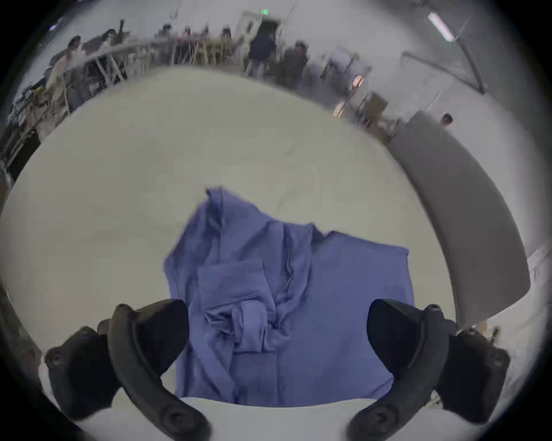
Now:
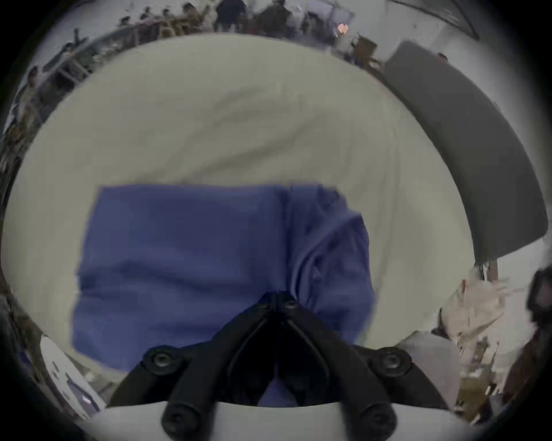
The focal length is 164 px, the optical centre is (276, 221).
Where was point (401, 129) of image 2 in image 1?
[400, 228]
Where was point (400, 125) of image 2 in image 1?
[399, 223]
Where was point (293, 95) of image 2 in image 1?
[323, 211]
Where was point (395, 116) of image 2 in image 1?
[396, 213]
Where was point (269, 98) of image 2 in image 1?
[305, 216]
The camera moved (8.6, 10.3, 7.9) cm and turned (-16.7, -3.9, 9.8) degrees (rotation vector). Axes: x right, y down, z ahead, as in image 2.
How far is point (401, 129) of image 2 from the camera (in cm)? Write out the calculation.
Match in image 1: (400, 228)
Lens distortion: too large to triangulate
Depth by eye ≈ 37.8 cm
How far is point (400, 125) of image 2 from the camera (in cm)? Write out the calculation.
Match in image 1: (399, 223)
Lens distortion: too large to triangulate
Depth by eye ≈ 39.2 cm
